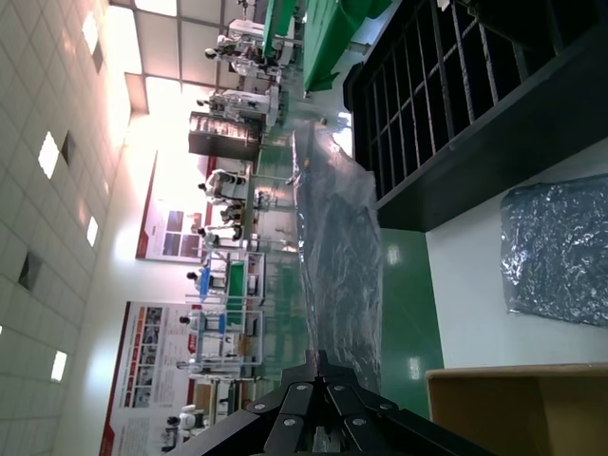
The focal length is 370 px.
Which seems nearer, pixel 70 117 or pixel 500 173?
pixel 500 173

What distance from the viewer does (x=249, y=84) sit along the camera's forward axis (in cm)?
817.2

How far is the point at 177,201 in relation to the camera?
843.6 centimetres

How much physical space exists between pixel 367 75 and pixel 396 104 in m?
0.12

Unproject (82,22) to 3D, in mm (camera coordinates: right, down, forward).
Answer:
(-3624, -3372, 6091)

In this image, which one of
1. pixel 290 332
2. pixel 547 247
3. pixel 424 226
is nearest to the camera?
pixel 547 247

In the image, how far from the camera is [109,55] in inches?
287.85

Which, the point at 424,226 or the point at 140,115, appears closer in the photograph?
the point at 424,226

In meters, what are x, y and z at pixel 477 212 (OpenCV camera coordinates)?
(0.282, -0.022, 0.595)

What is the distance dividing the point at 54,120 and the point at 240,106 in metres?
2.87

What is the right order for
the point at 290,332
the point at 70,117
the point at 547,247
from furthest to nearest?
1. the point at 70,117
2. the point at 290,332
3. the point at 547,247

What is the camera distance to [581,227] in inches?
16.34

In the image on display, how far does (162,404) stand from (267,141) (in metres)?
5.51

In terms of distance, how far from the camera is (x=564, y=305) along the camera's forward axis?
42.6cm

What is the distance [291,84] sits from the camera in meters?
6.12

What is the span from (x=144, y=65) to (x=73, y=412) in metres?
7.09

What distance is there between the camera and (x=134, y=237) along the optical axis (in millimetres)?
7954

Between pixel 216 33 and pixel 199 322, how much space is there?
5688 mm

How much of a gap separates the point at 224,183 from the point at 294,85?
2.06m

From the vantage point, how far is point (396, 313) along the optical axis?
7.551ft

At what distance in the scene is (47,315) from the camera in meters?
5.81

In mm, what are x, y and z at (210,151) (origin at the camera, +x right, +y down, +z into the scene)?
(-2124, -1745, 8702)

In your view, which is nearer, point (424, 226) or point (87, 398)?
point (424, 226)
